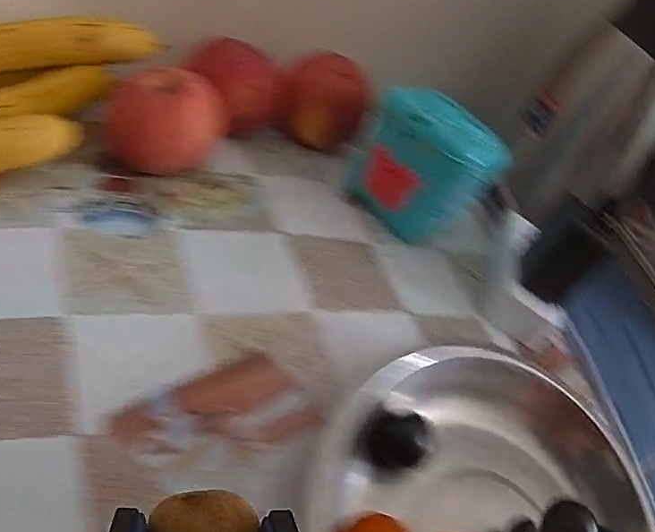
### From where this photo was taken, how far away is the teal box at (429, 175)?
0.356 metres

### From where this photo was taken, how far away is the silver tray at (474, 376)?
0.293 metres

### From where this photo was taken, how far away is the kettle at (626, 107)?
0.425 metres

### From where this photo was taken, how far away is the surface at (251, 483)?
0.219 metres

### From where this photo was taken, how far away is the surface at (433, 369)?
0.274 metres

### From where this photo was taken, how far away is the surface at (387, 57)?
0.510 metres

